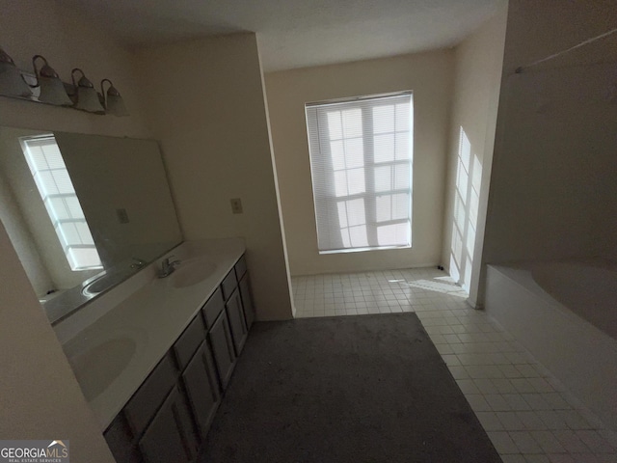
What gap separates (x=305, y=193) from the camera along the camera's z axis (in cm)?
301

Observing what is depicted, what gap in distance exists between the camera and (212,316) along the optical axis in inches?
62.3

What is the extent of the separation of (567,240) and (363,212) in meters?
1.86

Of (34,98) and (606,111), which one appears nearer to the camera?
(34,98)

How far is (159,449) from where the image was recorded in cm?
104

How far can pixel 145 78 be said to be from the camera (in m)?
1.89

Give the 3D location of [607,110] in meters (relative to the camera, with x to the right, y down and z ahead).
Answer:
(2.21, -0.89, 1.77)

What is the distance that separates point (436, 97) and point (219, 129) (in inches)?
90.8

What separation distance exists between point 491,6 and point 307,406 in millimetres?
3111

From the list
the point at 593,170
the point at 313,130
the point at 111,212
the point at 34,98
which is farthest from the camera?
the point at 313,130

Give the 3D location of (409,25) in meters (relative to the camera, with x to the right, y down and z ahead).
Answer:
(0.80, -1.64, 1.91)

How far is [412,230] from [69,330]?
3.20 meters

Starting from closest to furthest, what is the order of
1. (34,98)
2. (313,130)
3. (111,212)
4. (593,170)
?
(34,98) → (111,212) → (593,170) → (313,130)

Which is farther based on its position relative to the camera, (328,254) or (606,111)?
(328,254)

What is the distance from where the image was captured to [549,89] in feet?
5.79

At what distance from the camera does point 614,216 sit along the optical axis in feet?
6.37

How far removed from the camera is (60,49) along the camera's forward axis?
132 centimetres

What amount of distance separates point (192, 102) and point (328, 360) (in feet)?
7.68

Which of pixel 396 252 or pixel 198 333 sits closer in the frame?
pixel 198 333

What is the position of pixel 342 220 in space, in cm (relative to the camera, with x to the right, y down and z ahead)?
(45, -15, 314)

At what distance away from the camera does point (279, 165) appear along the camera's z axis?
2.90 metres

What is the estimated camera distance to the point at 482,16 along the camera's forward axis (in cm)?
189

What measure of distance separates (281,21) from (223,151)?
101 centimetres
